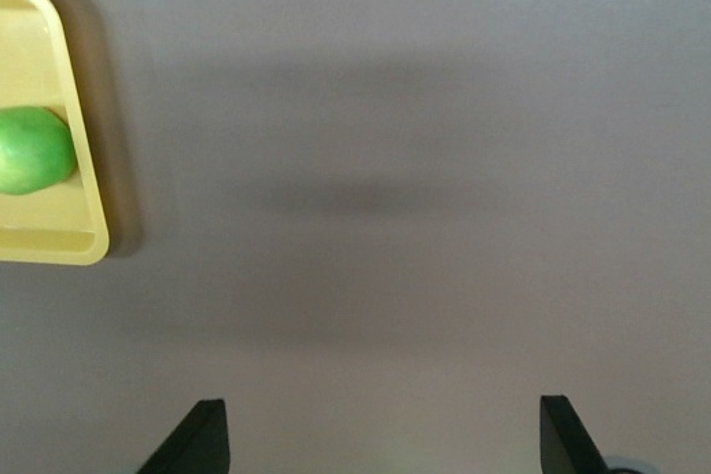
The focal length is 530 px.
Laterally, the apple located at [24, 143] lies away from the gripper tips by 0.32 metres left.
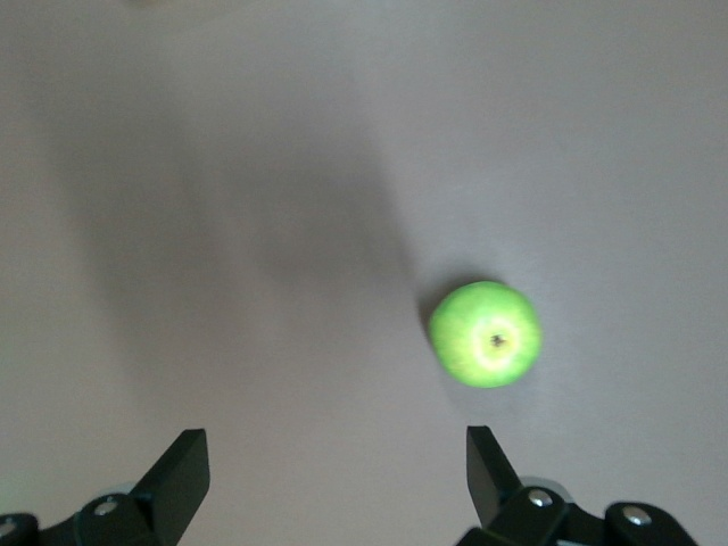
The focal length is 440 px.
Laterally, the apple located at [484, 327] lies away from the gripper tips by 0.09 metres right.
